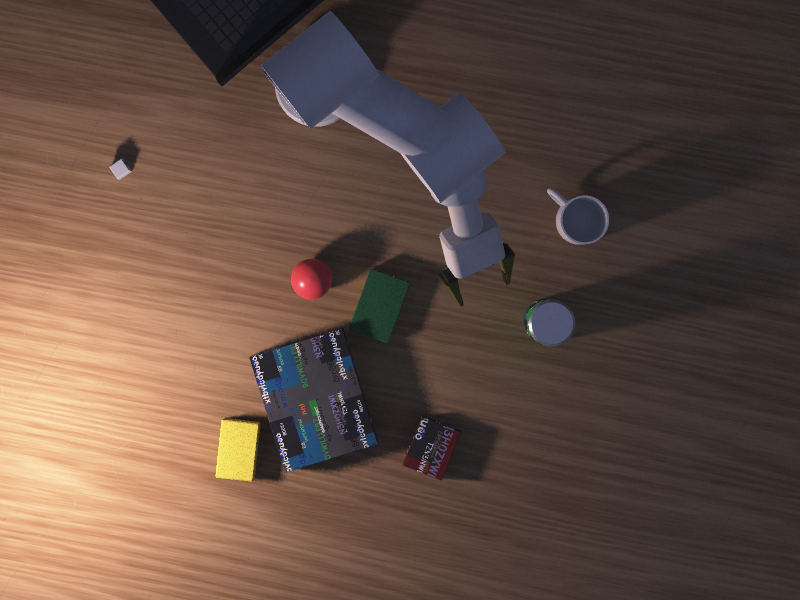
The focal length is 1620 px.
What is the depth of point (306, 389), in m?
2.624
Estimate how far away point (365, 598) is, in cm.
268.6
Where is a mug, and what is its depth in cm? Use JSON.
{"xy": [580, 218], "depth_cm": 266.6}
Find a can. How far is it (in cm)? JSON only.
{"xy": [549, 322], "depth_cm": 256.4}
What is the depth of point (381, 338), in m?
2.646
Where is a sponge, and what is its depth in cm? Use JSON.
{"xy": [379, 305], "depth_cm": 264.4}
